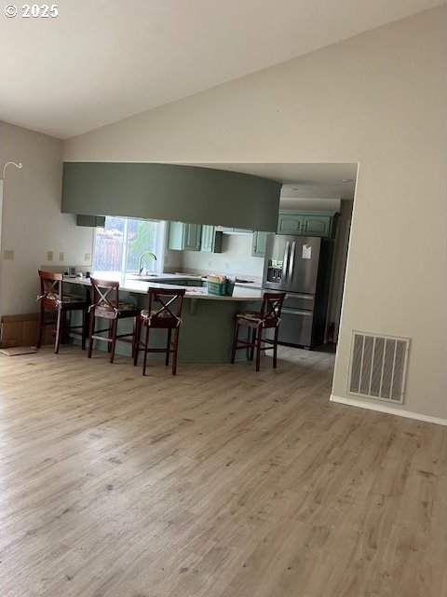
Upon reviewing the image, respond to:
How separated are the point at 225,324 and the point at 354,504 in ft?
10.8

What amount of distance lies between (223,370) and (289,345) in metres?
2.18

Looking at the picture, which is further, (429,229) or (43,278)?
(43,278)

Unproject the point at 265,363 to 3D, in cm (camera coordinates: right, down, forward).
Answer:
(52, 80, 631)

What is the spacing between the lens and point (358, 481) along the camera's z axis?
3252 millimetres

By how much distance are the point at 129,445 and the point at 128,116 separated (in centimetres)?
387

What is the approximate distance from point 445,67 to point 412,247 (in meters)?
1.52

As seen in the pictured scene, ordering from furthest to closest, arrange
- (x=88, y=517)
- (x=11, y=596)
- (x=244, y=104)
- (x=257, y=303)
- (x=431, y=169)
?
(x=257, y=303) → (x=244, y=104) → (x=431, y=169) → (x=88, y=517) → (x=11, y=596)

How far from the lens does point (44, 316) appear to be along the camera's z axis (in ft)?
20.1

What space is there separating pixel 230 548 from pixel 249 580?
9.1 inches

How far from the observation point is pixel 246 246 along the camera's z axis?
862 centimetres

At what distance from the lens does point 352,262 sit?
479 cm

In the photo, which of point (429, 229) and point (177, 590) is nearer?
point (177, 590)

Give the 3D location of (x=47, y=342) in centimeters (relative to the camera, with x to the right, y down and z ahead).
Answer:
(-217, 55, 632)

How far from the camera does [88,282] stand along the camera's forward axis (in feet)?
19.7

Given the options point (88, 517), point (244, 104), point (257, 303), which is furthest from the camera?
point (257, 303)

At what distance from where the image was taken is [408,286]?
4566mm

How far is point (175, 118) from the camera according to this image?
18.2 feet

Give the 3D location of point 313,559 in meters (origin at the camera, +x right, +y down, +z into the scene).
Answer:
(0.42, 1.22, 2.39)

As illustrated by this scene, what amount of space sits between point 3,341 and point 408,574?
4.90 meters

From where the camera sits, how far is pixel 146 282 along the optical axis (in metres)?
6.78

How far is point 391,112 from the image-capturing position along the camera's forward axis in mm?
4520

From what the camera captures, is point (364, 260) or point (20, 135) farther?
point (20, 135)
